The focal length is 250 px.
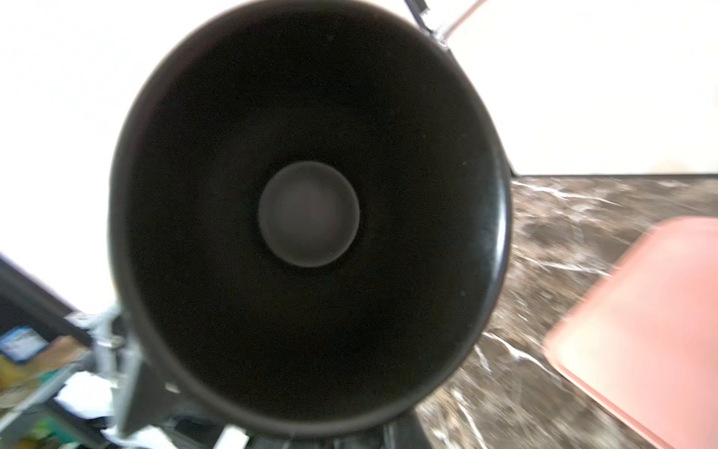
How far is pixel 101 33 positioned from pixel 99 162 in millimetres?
234

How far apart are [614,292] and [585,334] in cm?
7.1

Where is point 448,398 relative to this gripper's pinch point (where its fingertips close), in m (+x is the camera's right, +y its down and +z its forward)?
(0.136, 0.200, 0.285)

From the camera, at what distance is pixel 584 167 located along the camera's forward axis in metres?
0.555

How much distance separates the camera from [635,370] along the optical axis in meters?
0.270

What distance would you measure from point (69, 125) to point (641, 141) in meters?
1.077

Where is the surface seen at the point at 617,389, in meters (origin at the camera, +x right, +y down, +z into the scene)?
(0.277, 0.168, 0.269)

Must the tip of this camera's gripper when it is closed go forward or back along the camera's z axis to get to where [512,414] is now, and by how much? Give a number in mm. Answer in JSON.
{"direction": "forward", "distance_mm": 221}

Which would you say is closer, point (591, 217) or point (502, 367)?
point (502, 367)

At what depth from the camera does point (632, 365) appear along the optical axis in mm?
274

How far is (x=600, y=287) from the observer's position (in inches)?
13.72

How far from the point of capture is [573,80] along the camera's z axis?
46.7 centimetres

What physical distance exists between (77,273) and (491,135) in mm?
808

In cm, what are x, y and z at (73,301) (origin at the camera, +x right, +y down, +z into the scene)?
(-62.1, 16.1, 54.6)

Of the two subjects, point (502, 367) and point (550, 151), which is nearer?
point (502, 367)

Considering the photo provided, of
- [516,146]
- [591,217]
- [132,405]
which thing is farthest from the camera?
[516,146]

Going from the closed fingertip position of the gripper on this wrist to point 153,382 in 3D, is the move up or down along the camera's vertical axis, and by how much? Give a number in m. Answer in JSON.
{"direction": "down", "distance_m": 0.025}

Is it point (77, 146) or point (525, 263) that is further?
point (77, 146)

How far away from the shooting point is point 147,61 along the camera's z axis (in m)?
0.515

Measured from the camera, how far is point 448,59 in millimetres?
64

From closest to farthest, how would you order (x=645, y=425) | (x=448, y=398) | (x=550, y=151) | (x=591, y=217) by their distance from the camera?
1. (x=645, y=425)
2. (x=448, y=398)
3. (x=591, y=217)
4. (x=550, y=151)

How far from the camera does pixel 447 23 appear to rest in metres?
0.576

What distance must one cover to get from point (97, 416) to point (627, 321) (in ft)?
2.117

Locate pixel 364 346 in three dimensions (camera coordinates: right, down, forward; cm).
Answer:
(0.2, 3.7, 8.0)

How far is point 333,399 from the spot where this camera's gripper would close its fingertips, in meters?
0.034

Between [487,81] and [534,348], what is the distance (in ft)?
1.841

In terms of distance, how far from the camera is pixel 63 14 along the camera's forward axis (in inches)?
18.61
